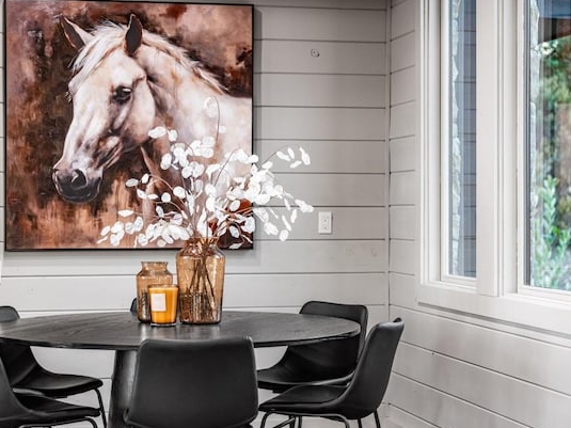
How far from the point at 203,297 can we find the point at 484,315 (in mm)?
1193

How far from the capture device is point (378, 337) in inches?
127

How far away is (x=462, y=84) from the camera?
4239 mm

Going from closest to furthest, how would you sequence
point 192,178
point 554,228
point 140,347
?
point 140,347
point 554,228
point 192,178

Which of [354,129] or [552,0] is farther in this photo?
[354,129]

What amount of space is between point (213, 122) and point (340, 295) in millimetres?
1104

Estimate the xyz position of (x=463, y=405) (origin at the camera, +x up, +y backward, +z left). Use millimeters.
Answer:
(-822, -4062, -767)

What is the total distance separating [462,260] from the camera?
4248 mm

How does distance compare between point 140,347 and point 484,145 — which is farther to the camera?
point 484,145

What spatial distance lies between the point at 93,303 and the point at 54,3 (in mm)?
1489

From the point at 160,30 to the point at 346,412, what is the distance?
7.55 feet

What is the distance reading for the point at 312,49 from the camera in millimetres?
4868

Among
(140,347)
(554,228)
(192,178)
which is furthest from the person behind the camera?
(192,178)

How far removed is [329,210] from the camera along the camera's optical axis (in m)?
4.88

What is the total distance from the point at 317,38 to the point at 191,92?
72 centimetres

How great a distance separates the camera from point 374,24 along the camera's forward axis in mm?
4929

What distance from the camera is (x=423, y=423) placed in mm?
4475

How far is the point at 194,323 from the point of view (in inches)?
135

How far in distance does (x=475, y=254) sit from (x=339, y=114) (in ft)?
3.82

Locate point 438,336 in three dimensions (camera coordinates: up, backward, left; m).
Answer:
(-0.56, -4.32, -0.70)

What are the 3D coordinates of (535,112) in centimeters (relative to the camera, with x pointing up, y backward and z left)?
(39, -362, -96)

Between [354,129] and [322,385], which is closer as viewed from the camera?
[322,385]

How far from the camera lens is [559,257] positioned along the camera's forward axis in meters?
3.47
